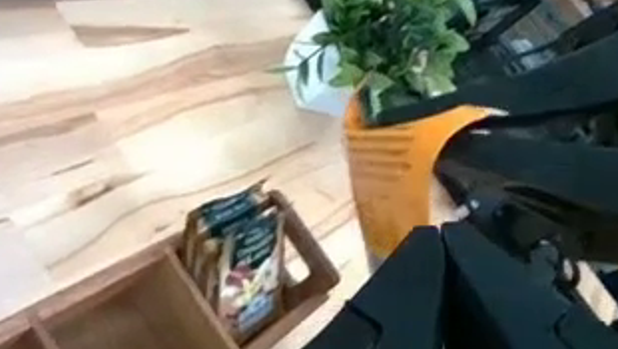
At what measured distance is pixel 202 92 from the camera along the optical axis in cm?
50.6

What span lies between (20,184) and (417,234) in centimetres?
31.9

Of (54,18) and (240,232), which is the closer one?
(240,232)

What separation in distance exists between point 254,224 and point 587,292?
518 mm

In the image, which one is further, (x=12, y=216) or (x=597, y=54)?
(x=12, y=216)

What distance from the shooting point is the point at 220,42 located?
21.86 inches

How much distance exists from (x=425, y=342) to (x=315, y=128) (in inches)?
20.23

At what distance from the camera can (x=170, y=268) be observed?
34.2 centimetres

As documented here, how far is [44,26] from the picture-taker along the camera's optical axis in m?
0.440

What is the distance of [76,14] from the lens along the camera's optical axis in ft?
1.522

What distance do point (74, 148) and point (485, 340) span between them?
1.209ft

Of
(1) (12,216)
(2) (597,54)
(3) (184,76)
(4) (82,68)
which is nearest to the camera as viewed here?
(2) (597,54)

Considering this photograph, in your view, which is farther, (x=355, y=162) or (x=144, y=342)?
(x=144, y=342)

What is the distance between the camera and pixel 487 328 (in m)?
0.072

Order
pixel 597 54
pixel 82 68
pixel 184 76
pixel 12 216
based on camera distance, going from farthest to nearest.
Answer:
pixel 184 76 → pixel 82 68 → pixel 12 216 → pixel 597 54

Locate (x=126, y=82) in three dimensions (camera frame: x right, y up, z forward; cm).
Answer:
(-12.4, 6.4, 46.1)

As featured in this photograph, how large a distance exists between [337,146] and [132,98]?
19.5 cm

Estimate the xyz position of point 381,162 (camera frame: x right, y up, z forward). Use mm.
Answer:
(19, 3, 165)

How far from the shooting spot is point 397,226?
161mm

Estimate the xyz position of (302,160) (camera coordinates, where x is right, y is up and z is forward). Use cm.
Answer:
(-0.4, 1.2, 53.9)

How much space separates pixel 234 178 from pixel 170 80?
3.45 inches

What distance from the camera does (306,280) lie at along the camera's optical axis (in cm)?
39.8

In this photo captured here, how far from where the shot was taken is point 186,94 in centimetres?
49.3
